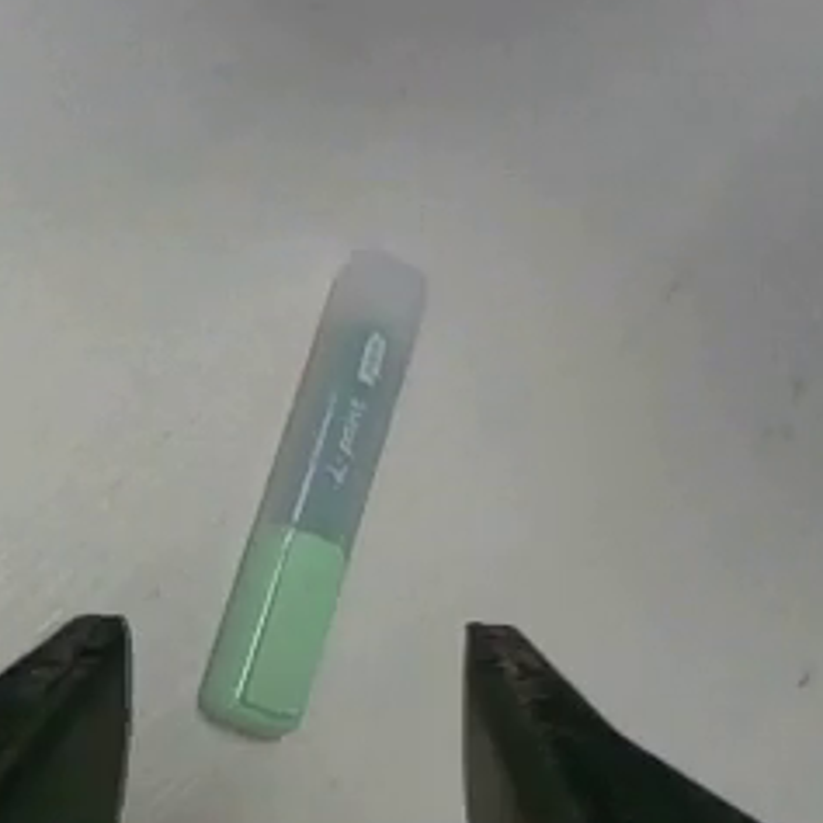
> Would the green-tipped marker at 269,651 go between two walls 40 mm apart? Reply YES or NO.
YES
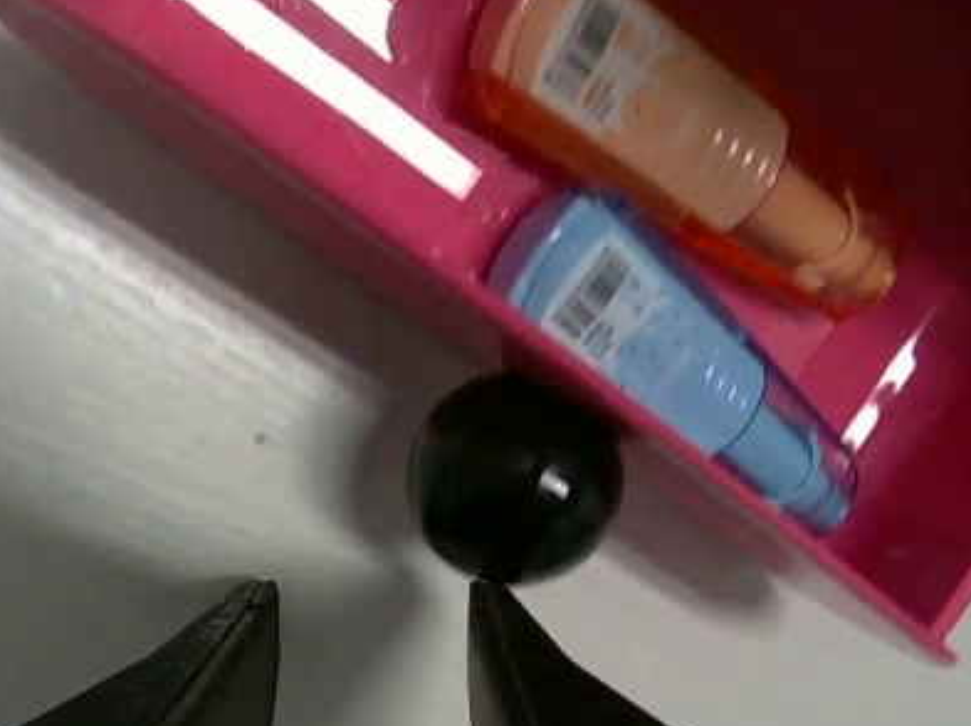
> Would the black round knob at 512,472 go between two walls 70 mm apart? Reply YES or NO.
YES
